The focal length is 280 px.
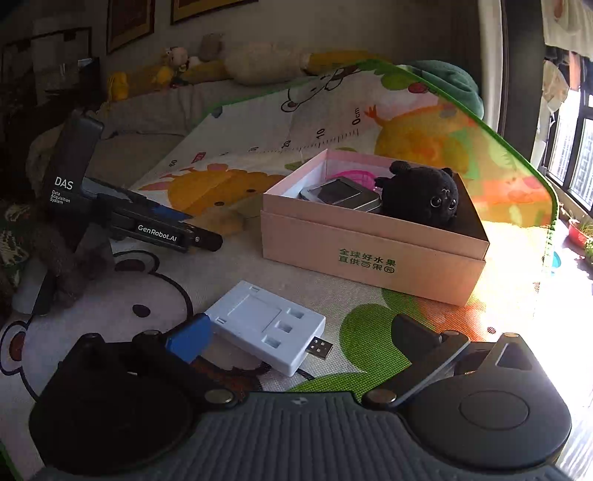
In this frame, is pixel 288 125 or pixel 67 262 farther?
pixel 288 125

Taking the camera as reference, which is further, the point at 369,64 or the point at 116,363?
the point at 369,64

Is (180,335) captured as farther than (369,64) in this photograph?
No

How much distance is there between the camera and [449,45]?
0.897m

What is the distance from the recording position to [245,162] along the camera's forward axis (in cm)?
57.1

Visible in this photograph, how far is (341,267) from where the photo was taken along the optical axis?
246 mm

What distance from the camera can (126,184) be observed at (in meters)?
0.872

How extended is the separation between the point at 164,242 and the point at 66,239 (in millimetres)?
90

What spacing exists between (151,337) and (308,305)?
156 mm

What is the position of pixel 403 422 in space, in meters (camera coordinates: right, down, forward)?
(0.022, 0.036, 0.047)

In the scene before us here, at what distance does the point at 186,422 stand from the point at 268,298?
0.531 ft

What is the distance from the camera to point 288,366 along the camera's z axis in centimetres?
16.1

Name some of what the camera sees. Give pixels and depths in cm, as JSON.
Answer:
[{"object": "black plush toy", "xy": [421, 194], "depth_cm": 23.4}, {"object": "white USB adapter", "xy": [265, 329], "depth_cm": 18.2}, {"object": "grey flat tin", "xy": [339, 194], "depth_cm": 29.3}]

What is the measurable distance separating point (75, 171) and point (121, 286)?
0.129 m

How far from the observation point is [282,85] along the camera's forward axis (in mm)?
1084

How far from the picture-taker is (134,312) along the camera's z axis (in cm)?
20.8

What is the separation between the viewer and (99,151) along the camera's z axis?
3.948 feet

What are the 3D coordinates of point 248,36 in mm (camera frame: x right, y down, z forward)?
(-290, -1229, 1216)
